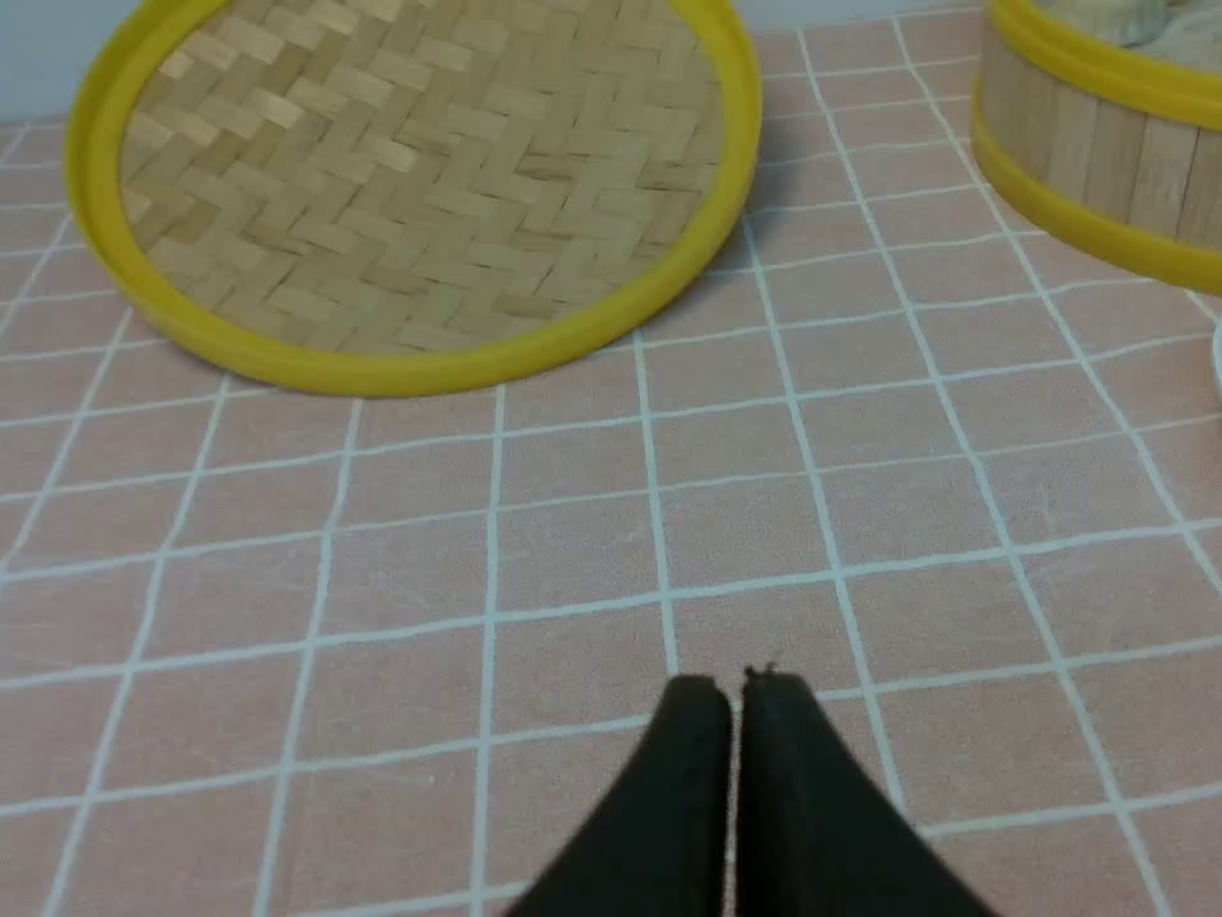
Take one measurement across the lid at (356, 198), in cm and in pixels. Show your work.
Actual size ≈ 24.0 cm
Opposite edges: (69, 198), (746, 198)
Apparent size = 746 − 69 = 677 px
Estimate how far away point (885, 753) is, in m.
0.272
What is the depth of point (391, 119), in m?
0.477
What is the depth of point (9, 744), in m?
0.291
